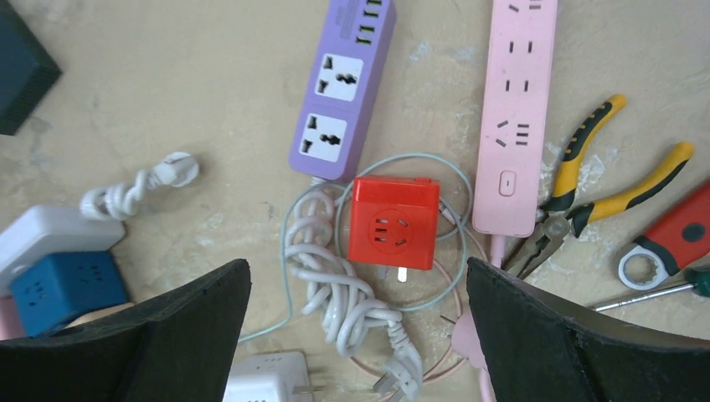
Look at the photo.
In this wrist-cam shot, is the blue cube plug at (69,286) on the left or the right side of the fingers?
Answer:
Left
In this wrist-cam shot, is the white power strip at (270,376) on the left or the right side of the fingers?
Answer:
Left
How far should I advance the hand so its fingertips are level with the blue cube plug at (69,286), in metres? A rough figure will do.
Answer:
Around 0.09 metres
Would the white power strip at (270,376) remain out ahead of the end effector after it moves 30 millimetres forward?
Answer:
No
